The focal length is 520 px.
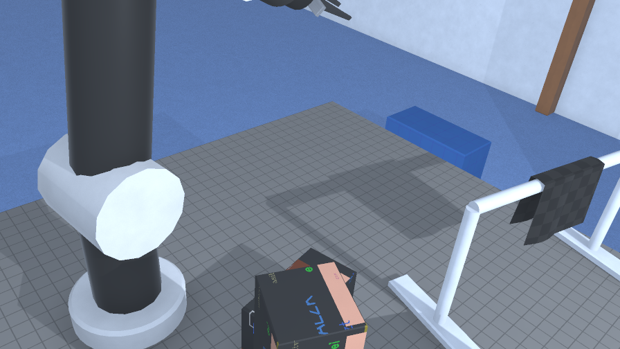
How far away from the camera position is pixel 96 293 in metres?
0.56

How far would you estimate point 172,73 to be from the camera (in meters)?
2.80

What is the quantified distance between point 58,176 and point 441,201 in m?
0.58

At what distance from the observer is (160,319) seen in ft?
1.86

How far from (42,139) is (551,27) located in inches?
95.72

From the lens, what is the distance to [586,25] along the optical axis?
247.9cm

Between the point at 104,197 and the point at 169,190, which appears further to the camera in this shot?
the point at 169,190

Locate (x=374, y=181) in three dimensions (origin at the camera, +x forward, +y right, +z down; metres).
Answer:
(0.886, 0.110, 0.012)

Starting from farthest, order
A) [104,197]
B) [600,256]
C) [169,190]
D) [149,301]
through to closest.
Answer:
[600,256] → [149,301] → [169,190] → [104,197]

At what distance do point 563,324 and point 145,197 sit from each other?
524 mm

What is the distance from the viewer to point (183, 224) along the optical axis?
0.76 m

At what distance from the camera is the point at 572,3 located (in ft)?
7.95

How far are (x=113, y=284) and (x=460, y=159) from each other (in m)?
1.41

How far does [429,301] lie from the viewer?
2.124ft

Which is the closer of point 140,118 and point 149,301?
point 140,118

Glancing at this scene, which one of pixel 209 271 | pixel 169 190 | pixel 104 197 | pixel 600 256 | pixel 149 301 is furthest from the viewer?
pixel 600 256

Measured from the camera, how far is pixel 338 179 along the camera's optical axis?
0.88m

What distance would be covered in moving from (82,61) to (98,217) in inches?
5.28

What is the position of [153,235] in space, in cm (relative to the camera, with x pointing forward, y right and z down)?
(51.8, -15.5, 6.0)

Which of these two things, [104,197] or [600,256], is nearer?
[104,197]

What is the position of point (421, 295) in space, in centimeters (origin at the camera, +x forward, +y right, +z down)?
(65.5, 14.0, 15.2)

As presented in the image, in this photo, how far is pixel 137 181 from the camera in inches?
18.61

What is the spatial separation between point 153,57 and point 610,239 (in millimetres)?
1883
